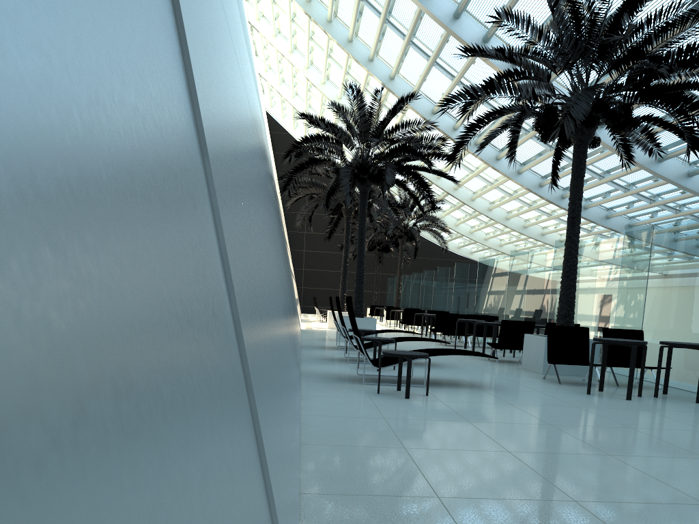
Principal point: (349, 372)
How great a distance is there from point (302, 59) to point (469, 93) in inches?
759

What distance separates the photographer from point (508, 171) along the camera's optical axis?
2195 cm

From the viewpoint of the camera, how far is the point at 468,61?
16839 mm

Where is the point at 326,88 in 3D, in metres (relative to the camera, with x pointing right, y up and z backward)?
(-1.03, 12.84, -26.85)

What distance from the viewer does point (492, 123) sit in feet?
66.8

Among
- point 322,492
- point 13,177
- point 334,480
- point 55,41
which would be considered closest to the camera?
point 13,177

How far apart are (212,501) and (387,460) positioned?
318cm

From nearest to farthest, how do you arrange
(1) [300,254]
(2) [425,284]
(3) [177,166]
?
(3) [177,166] < (2) [425,284] < (1) [300,254]

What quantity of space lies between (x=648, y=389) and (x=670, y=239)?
2.59 meters

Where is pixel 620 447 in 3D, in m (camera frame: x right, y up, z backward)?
(2.27, -0.63, -4.99)

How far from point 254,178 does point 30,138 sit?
4.29m

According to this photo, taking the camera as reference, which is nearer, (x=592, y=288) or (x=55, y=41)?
(x=55, y=41)

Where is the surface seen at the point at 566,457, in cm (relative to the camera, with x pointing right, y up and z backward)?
(166, -65, -455)

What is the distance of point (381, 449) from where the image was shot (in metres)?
4.48

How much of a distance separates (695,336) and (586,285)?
3.78 meters

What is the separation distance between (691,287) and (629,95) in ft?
11.0

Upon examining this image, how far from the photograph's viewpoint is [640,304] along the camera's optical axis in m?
10.4

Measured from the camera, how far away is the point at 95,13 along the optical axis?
0.86 metres

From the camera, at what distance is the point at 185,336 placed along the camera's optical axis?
1087 millimetres

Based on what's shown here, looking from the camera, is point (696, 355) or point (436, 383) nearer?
point (436, 383)

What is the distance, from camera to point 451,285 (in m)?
23.9

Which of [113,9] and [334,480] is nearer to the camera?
[113,9]

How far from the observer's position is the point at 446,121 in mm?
21543
